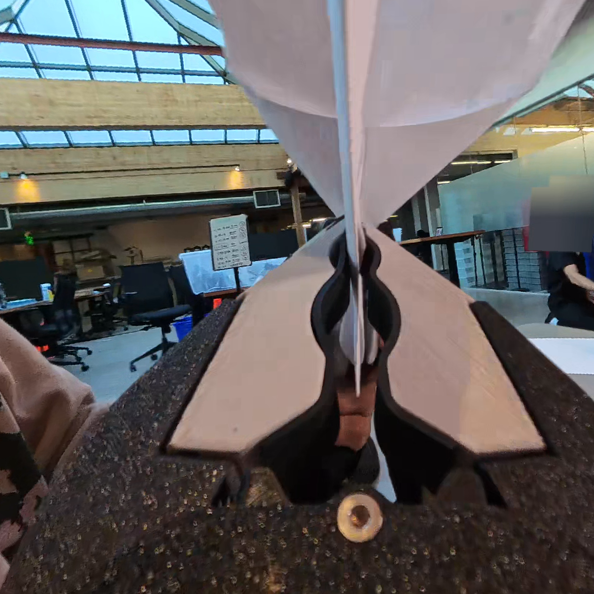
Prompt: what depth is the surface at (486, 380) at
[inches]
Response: I'd say 2.9in.

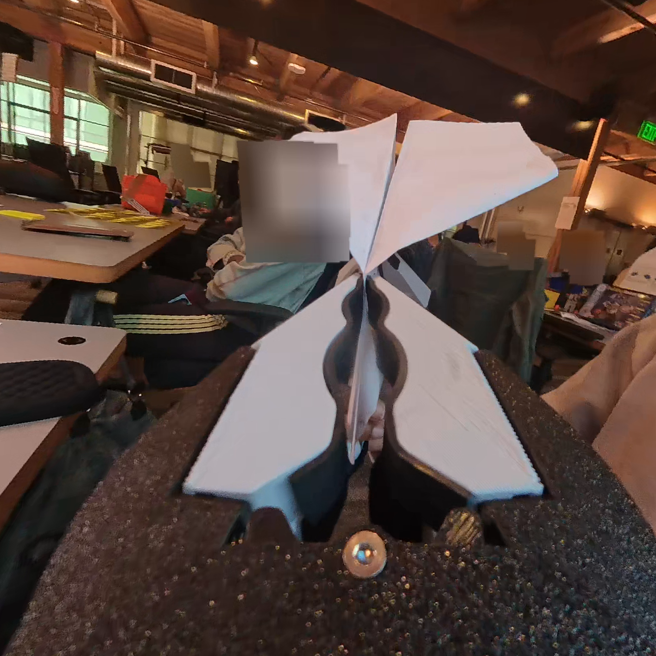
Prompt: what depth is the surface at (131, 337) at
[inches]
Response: I'd say 44.7in.

